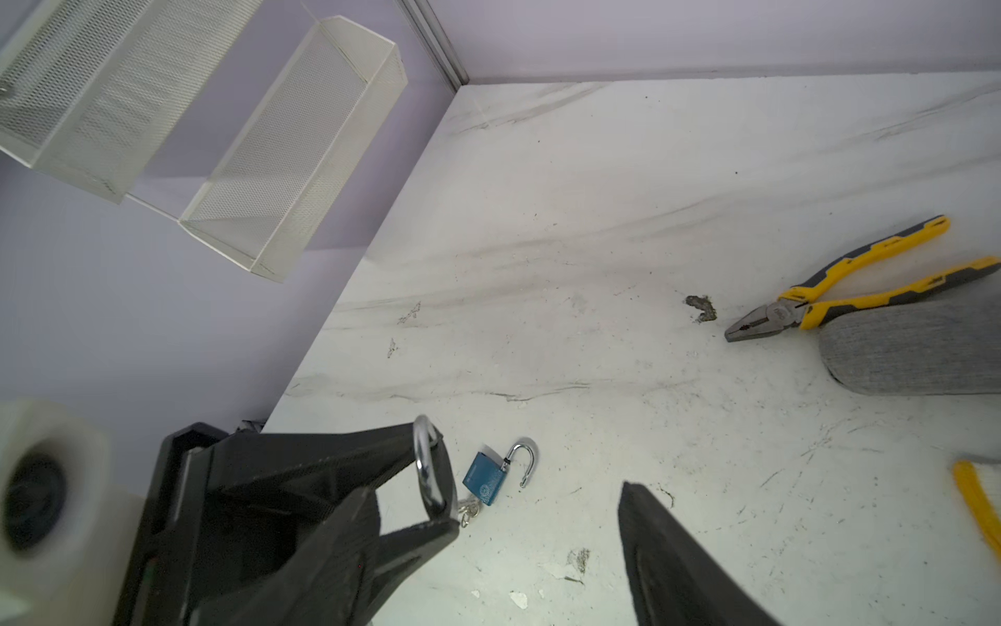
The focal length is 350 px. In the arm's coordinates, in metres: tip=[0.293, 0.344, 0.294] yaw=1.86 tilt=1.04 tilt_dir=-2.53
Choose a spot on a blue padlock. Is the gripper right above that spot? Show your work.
Blue padlock: at (485, 477)
Going straight down, the gripper lands at: (638, 503)
Error right in the image: about -0.145 m
Error up in the image: about 0.023 m
Image right, in the arm's axes = (cos(yaw), sin(yaw)) = (cos(1.86), sin(1.86)) = (-0.285, 0.958)
Image up, in the arm's axes = (-sin(yaw), cos(yaw)) = (-0.958, -0.285)
Move = error right * image right + error up * image up = -0.145 * (-0.285, 0.958) + 0.023 * (-0.958, -0.285) = (0.019, -0.145) m
Target = tip + move = (0.293, 0.344) + (0.019, -0.145) = (0.312, 0.199) m
Distance to move = sqrt(0.019^2 + (-0.145)^2) = 0.146 m
Lined up (within 0.02 m)? 0.146 >= 0.02, so no
